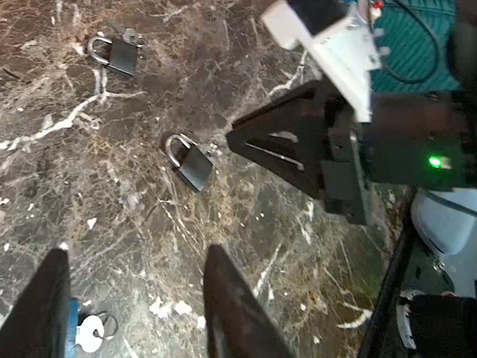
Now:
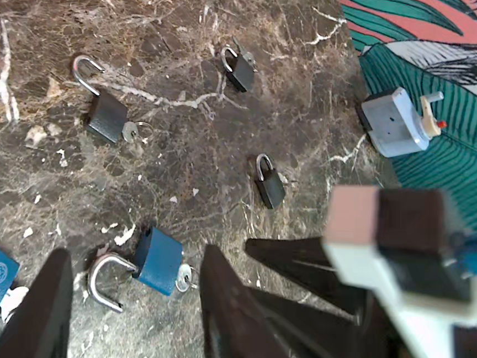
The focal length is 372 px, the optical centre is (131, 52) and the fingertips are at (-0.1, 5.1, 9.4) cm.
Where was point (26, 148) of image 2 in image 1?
out of view
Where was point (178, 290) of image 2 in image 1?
[87, 353]
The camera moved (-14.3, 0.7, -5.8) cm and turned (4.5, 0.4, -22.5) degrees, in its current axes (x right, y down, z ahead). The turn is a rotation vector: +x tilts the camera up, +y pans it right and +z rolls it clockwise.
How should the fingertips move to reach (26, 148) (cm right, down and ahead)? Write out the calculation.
Match in image 1: out of view, so can't triangulate
Estimated depth ≈ 26.1 cm
Right of the camera ≈ -7.3 cm
Down from the camera ≈ 6.3 cm
From the fingertips = (right, down, depth) - fingertips = (-7.3, 6.3, 26.1) - (-0.1, 5.1, 9.4) = (-7.2, 1.2, 16.7) cm
Would the fingertips close on that exact spot? no
